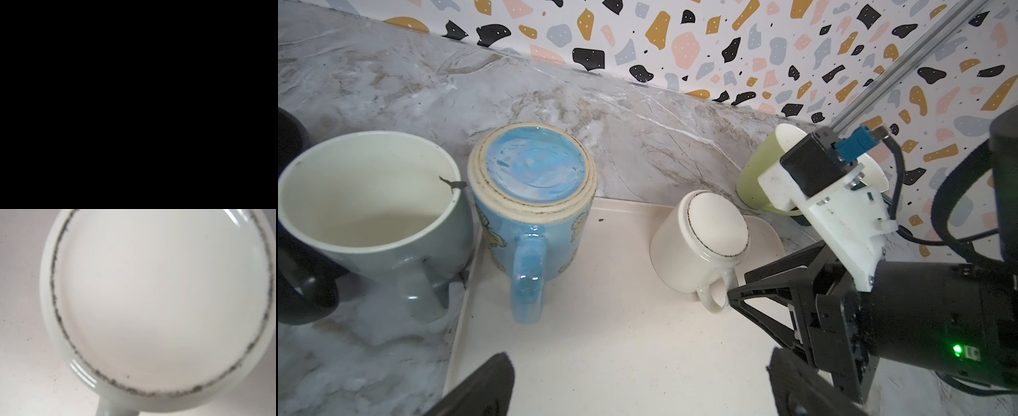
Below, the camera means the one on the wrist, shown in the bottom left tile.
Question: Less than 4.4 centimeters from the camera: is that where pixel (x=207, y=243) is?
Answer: No.

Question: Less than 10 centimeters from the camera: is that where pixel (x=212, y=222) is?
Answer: Yes.

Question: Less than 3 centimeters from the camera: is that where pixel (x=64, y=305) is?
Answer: No.

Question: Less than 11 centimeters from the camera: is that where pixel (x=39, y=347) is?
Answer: No.

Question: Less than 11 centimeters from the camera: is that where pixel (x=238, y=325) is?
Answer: Yes.

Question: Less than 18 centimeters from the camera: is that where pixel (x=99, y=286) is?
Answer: Yes.

